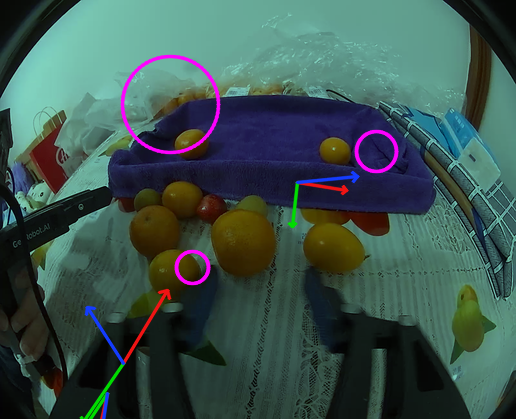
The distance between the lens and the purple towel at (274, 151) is 22 cm.
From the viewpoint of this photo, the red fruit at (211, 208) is 15 cm away.
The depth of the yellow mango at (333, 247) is 11 cm.
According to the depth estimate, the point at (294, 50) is 32 cm from the camera.
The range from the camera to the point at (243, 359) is 9 cm.
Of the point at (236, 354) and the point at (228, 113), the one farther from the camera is the point at (228, 113).
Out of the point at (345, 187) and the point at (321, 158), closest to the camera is the point at (345, 187).
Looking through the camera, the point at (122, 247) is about 15 cm away.
